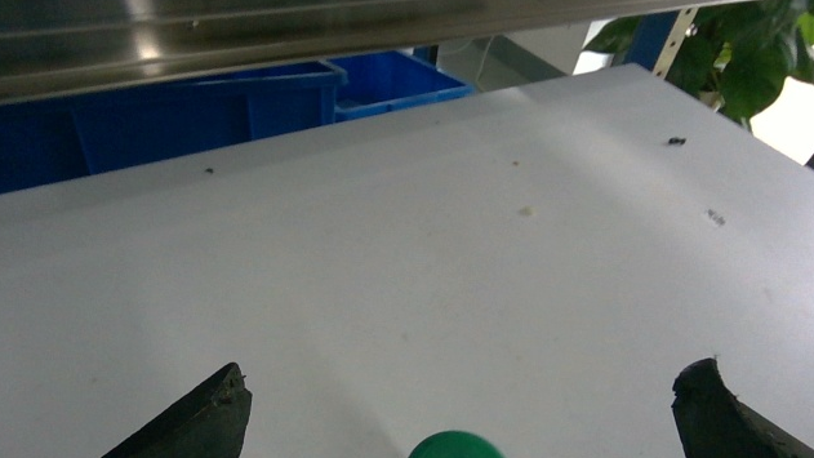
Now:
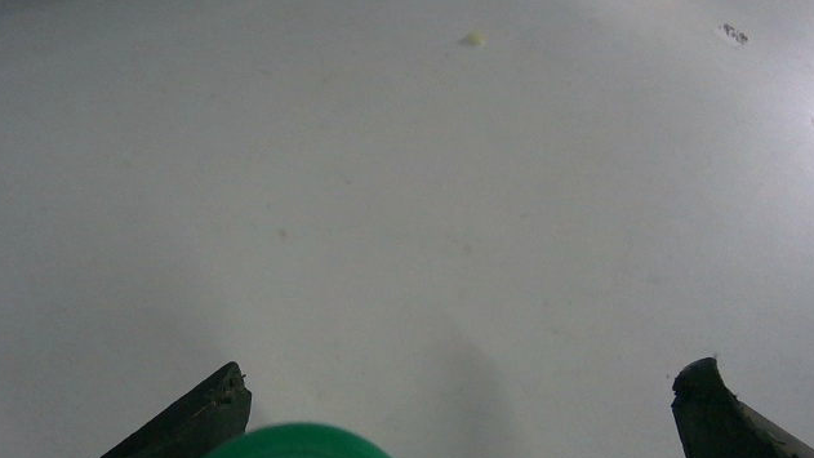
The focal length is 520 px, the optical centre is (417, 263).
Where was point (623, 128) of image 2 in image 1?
[626, 284]
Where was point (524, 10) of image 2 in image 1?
[564, 190]
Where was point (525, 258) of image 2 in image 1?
[554, 368]
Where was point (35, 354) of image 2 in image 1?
[269, 395]
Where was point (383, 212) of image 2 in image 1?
[466, 329]
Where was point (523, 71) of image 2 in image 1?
[560, 237]
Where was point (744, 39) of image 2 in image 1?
[722, 222]
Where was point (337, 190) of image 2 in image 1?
[437, 312]
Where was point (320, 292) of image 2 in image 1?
[428, 376]
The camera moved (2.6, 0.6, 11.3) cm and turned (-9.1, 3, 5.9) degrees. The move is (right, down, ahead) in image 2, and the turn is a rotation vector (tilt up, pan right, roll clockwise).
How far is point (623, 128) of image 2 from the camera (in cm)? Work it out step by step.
In image 1: (626, 284)
Lens distortion: small
With the camera's turn undone = (626, 284) rotated by (9.1, -3, -5.9) degrees = (594, 182)
Disparity in y = 182 - 128 = 54 px
Pixels from centre = 182 - 263 = -81 px
Depth = (focal length * move down - pixels from centre * move ahead) / disparity = (520 * 0.6 - (-81) * 11.3) / 54 = (312 - (-915.3)) / 54 = 1227.3 / 54 = 22.7 cm
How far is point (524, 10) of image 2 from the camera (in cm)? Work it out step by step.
In image 1: (564, 190)
Lens distortion: small
With the camera's turn undone = (564, 190) rotated by (9.1, -3, -5.9) degrees = (527, 91)
Disparity in y = 91 - 10 = 81 px
Pixels from centre = 91 - 263 = -172 px
Depth = (focal length * move down - pixels from centre * move ahead) / disparity = (520 * 0.6 - (-172) * 11.3) / 81 = (312 - (-1943.6)) / 81 = 2255.6 / 81 = 27.8 cm
